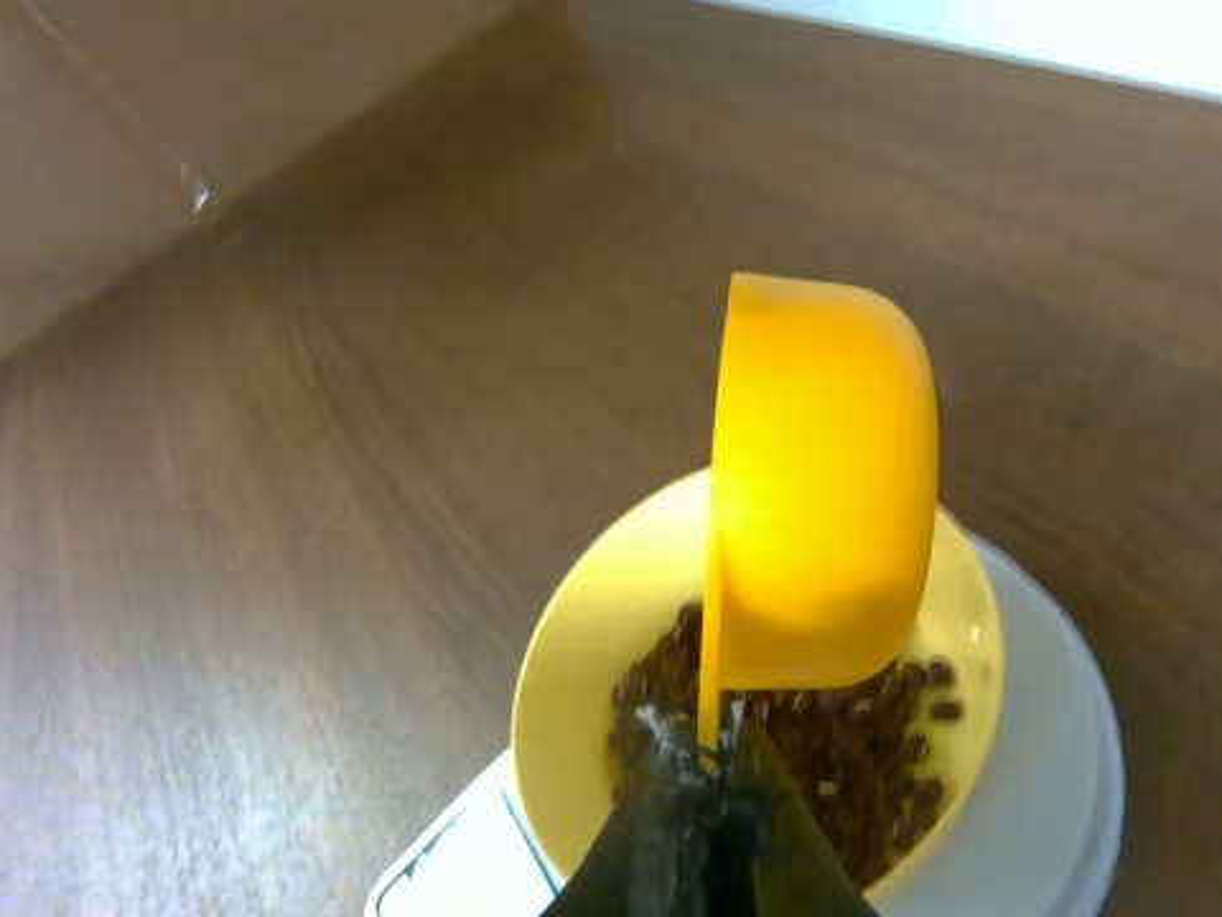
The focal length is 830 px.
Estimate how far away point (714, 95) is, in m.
0.564
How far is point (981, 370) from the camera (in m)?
0.333
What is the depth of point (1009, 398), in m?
0.319
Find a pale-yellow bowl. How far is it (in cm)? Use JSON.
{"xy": [637, 574], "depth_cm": 23.6}
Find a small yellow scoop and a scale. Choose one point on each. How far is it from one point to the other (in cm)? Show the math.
Small yellow scoop: pixel (823, 416), depth ≈ 10.3 cm
Scale: pixel (1022, 864), depth ≈ 18.8 cm
Offset across the image ≈ 11.3 cm
Depth offset = 18.8 - 10.3 = 8.5 cm
Straight-line distance = √(offset across the image² + depth offset²) = √(11.3² + 8.5²) = 14.1 cm
